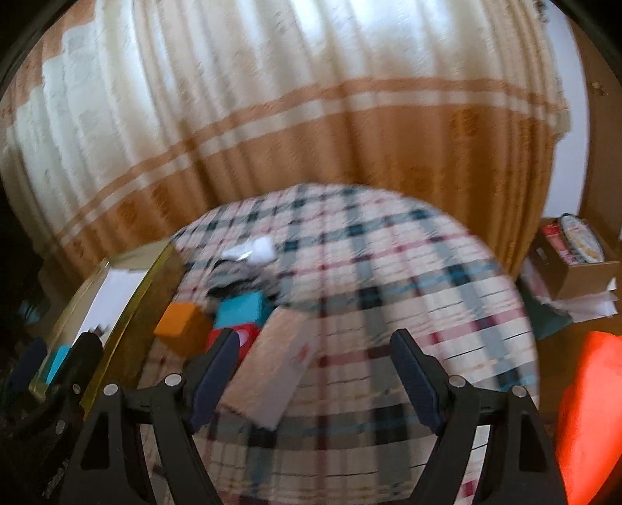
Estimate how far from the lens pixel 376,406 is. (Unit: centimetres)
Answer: About 12.7 cm from the camera.
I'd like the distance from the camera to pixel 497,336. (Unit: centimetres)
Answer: It's roughly 12.7 cm from the lens.
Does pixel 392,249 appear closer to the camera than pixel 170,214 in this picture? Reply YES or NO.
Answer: YES
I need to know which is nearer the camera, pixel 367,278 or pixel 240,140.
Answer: Pixel 367,278 is closest.
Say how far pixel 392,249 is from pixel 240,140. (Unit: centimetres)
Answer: Just about 37.4 cm.
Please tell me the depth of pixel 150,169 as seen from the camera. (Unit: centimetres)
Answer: Maybe 45.9 cm.
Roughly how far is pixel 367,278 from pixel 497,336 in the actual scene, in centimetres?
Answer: 12.7 cm
